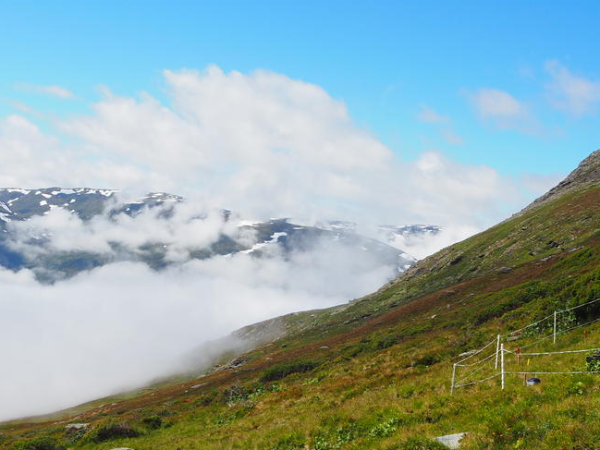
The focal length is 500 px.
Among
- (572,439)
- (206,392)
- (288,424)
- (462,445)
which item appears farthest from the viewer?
(206,392)

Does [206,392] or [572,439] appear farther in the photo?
[206,392]

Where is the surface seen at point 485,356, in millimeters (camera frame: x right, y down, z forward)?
(11409, 8030, 28882)

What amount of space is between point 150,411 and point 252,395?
1994 centimetres

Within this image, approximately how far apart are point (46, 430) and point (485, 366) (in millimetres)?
70071

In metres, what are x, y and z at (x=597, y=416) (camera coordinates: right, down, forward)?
(8.15, 5.25, 12.46)

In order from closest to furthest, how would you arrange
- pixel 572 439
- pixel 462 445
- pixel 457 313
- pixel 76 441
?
pixel 572 439, pixel 462 445, pixel 76 441, pixel 457 313

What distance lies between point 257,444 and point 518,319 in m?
21.5

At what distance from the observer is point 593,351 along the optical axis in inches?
719

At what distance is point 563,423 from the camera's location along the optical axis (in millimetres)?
12855

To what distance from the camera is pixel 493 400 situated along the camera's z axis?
17598mm

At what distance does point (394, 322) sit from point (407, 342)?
21.1m

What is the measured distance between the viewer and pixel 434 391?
2261cm

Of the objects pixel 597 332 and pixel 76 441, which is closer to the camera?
pixel 597 332

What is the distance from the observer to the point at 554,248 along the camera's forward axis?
221 feet

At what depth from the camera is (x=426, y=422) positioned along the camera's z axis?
1815cm

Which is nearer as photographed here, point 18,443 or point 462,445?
point 462,445

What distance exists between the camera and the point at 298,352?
260 ft

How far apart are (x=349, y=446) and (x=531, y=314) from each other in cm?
2207

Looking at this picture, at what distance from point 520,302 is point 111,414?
62.7 meters

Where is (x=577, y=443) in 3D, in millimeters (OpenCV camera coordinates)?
(6840, 5387, 11283)

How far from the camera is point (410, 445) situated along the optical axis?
15.6 m

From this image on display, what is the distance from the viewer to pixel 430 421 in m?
18.2
